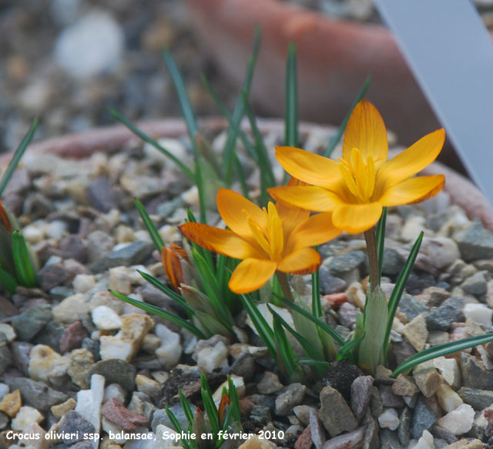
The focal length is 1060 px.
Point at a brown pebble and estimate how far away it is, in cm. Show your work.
Location: (122, 415)
Endpoints: (102, 406), (146, 423)
Size in the image = √((146 - 102)² + (423 - 406)²) = 47 px
Physical size ≈ 1.0 cm
Depth = focal length × physical size / size in the image = 1060 × 1.0 / 47 = 22.6 cm
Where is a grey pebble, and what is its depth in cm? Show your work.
Location: (36, 393)
Endpoints: (5, 381), (64, 401)
Size in the image = √((64 - 5)² + (401 - 381)²) = 62 px
Physical size ≈ 1.4 cm
Depth = focal length × physical size / size in the image = 1060 × 1.4 / 62 = 23.9 cm
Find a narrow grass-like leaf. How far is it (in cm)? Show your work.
Location: (189, 124)
Endpoints: (167, 50), (206, 221)
Size in the image = √((206 - 167)² + (221 - 50)²) = 175 px
Physical size ≈ 4.7 cm
Depth = focal length × physical size / size in the image = 1060 × 4.7 / 175 = 28.5 cm
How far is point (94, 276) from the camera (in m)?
0.261
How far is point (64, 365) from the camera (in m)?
0.236
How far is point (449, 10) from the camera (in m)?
0.222
